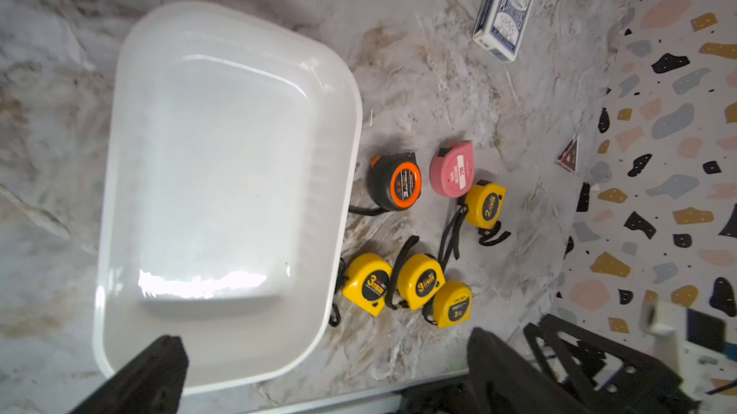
Please say if the box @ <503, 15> is on the left or right of the tool.
A: right
B: left
A

Forward gap along the tool axis between gripper tips and the box?
A: 0.338 m
B: 0.188 m
A

Teleop check: in the wrist view, should I jog up or down to line up with the box, and how far?
A: 0.094 m up
B: 0.094 m down
A

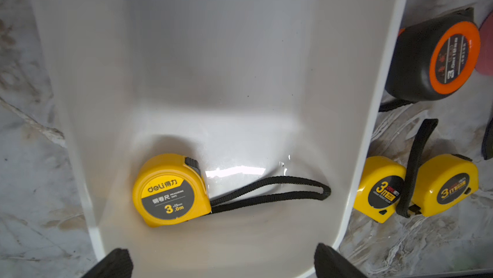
Please say if the black strap @ <294, 195> is on the left or right of the tool.
A: right
B: left
A

Forward gap along the tool axis between gripper tips and the yellow tape measure @ <436, 185>?
A: 0.091 m
B: 0.045 m
C: 0.184 m
D: 0.022 m
A

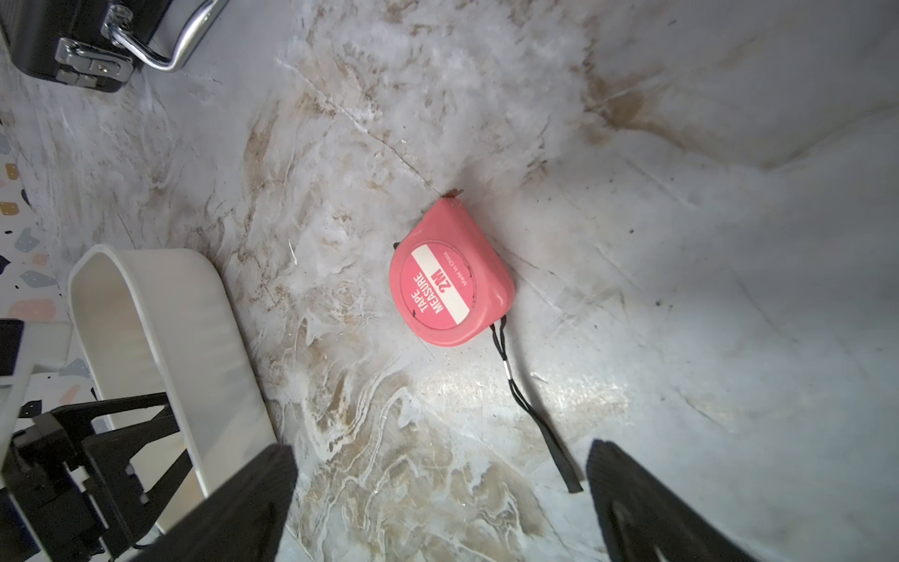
Please say if the black strap @ <566, 469> is on the left or right of the tool.
A: right
B: left
A

Forward gap along the tool axis between gripper tips and the black strap @ <566, 469>?
A: 0.073 m
B: 0.040 m
C: 0.132 m
D: 0.239 m
B

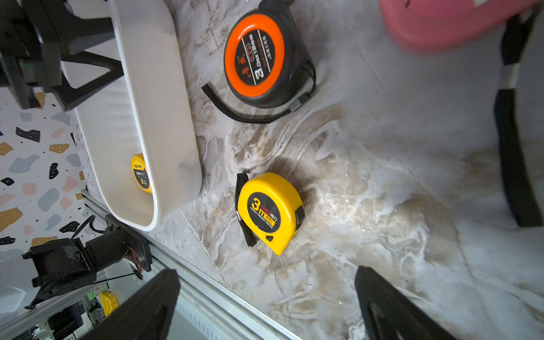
Forward gap along the tool axis between gripper tips and the yellow tape measure @ <269, 202>?
A: 0.062 m
B: 0.321 m
C: 0.107 m
D: 0.186 m
A

